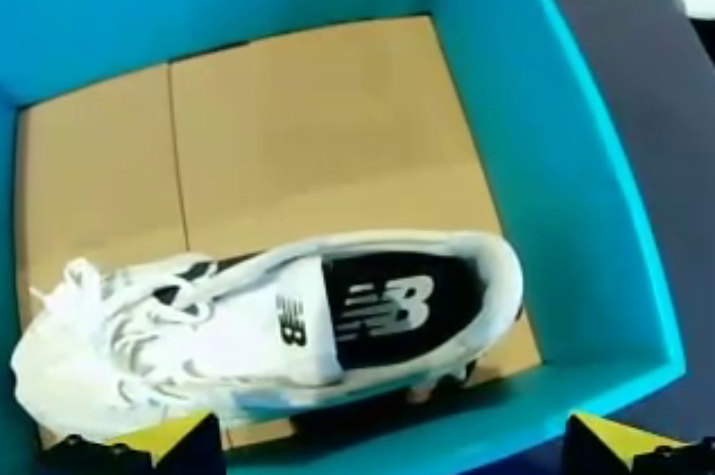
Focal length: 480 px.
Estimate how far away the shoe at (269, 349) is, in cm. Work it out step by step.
True size ≈ 6.9 cm
Edge pixels: (260, 254), (276, 416)
Size in the image = sqrt((276 - 260)^2 + (416 - 254)^2) = 163 px
Distance = focal length * true size / size in the image = 480 * 6.9 / 163 = 20.3 cm
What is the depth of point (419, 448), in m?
0.177
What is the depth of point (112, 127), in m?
0.301
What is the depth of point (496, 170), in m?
0.314
